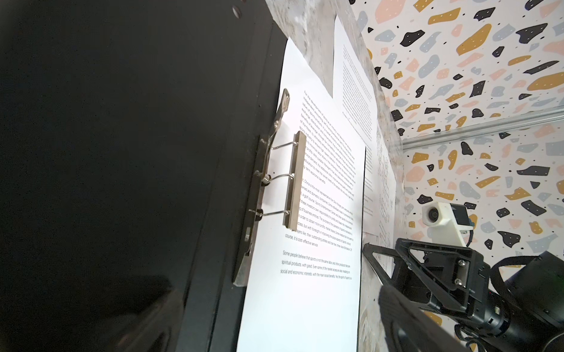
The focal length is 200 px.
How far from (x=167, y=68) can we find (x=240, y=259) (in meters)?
0.103

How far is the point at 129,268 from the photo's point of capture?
77 millimetres

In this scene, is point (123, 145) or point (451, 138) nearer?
point (123, 145)

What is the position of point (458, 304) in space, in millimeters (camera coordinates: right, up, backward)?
(180, -123, -200)

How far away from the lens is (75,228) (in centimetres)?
6.7

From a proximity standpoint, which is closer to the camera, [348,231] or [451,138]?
[348,231]

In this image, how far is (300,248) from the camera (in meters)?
0.173

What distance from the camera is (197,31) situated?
0.115m

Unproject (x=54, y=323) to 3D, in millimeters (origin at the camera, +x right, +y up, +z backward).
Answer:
(-72, -44, -60)

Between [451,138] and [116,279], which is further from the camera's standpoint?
[451,138]

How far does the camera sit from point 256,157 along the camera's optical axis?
143 mm

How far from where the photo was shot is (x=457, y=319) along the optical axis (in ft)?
0.752

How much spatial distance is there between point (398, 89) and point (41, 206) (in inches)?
27.74

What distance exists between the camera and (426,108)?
0.634m

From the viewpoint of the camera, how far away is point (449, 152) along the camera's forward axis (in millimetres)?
712

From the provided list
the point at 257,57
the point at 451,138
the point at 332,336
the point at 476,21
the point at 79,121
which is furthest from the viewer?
the point at 451,138

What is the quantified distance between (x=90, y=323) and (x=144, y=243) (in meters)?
0.028

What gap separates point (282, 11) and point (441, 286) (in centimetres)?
30.9

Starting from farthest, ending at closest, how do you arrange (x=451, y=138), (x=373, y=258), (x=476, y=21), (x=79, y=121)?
1. (x=451, y=138)
2. (x=476, y=21)
3. (x=373, y=258)
4. (x=79, y=121)

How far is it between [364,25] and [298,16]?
310mm

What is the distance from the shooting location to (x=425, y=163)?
743 mm

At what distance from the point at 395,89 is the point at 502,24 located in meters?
0.209

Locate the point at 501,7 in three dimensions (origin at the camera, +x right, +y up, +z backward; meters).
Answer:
(0.409, 0.295, -0.399)
